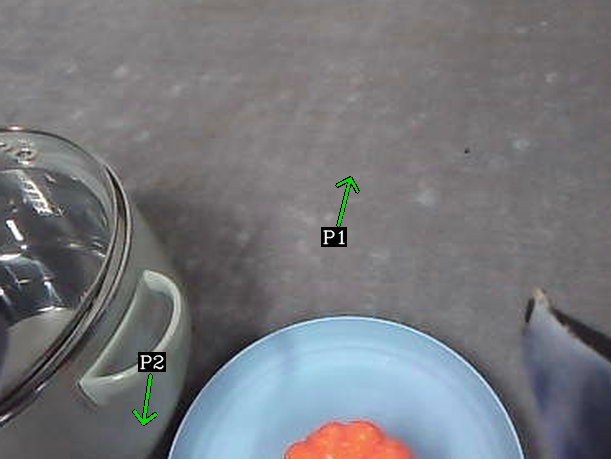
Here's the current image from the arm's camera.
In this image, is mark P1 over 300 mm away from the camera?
yes
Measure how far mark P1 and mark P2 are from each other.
260 mm
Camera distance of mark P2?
423 mm
